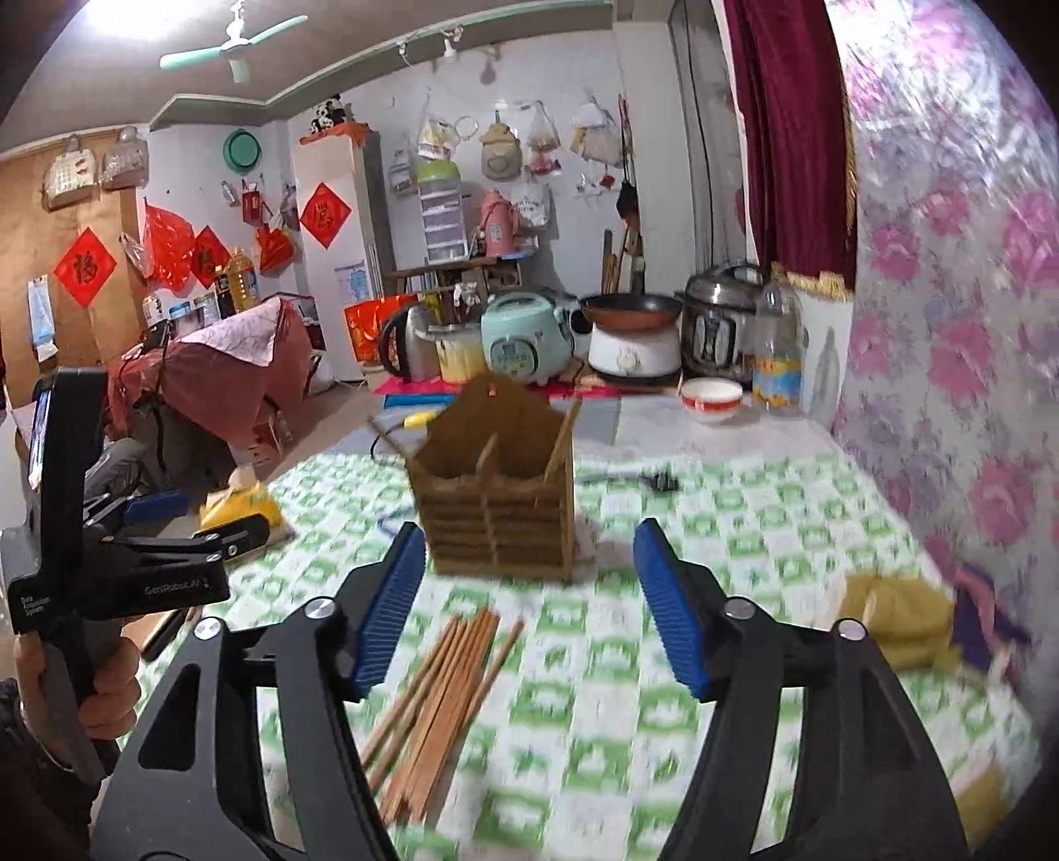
Pushing the bowl at 707,399 rightward: does that bring it nearer the image centre? -> no
If x were measured leftward from the right edge, which of the bowl at 707,399 and the image centre would have the higher x, the object or the centre? -> the centre
